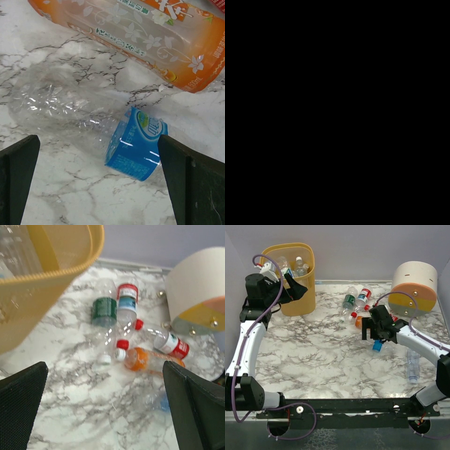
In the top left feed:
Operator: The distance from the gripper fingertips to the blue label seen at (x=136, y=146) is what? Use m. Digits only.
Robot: 0.041
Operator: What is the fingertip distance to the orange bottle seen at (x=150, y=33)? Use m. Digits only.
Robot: 0.090
